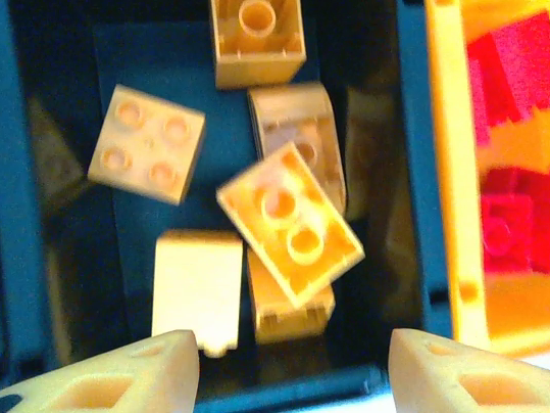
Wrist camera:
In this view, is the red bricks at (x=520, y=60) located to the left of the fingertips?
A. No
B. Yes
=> A. No
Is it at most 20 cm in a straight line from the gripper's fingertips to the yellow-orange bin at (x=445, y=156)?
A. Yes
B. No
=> A. Yes
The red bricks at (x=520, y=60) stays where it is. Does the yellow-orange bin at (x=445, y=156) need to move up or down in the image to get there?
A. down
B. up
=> B. up
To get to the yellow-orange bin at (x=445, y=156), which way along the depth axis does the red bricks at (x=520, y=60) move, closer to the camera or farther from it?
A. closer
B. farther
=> A. closer
